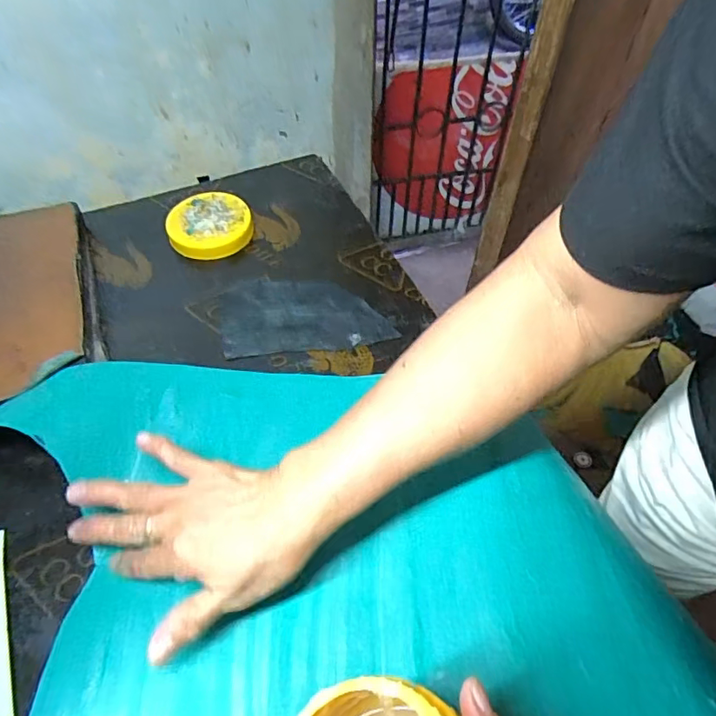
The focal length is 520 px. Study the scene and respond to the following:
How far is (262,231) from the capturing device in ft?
1.94

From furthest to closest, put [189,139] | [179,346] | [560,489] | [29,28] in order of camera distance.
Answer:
[189,139] → [29,28] → [179,346] → [560,489]

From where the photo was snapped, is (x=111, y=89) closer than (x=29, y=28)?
No

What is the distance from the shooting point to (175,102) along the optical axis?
1.02 m

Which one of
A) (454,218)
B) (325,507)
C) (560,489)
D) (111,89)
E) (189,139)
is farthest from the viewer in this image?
(454,218)

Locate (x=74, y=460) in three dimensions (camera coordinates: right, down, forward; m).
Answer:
(-0.208, 0.075, 0.378)

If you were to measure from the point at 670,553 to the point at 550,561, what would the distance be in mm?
271

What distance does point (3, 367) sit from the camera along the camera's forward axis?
1.440 ft

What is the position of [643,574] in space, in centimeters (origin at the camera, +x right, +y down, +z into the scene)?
(20.9, 15.9, 37.8)

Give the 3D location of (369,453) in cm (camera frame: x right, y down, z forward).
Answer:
(0.7, 5.7, 30.8)

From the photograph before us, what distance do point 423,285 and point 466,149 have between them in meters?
0.43

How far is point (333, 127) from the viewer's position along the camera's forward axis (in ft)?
3.90

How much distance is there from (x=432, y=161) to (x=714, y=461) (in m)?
1.34

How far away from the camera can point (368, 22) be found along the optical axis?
99.6 centimetres

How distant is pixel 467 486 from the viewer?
15.28 inches

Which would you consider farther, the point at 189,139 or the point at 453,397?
the point at 189,139

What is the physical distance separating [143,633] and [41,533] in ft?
0.38

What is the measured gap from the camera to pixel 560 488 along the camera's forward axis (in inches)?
15.59

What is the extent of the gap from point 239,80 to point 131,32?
20.5cm

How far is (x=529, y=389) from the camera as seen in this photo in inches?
11.81

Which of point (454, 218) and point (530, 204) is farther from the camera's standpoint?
point (454, 218)

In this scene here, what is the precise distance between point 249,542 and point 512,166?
2.641 ft

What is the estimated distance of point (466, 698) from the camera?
23.7 centimetres
